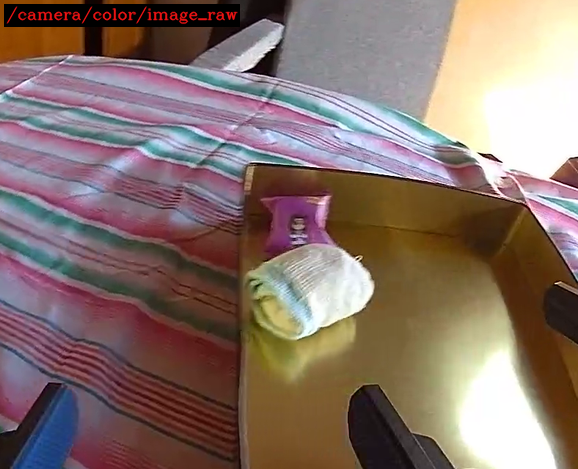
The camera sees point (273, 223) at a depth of 34.8 cm.
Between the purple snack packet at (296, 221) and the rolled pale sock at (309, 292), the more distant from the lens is the purple snack packet.
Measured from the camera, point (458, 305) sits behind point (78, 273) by 5.2 cm.
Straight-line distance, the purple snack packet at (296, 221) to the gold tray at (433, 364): 14.7 cm.
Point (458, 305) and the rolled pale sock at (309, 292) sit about 14.4 cm from each other.
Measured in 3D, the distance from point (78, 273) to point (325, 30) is 89.4 cm.
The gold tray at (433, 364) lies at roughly 29.7 cm from the camera.
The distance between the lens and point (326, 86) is 104.1 cm.
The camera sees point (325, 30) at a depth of 98.9 cm.
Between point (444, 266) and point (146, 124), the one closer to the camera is point (444, 266).
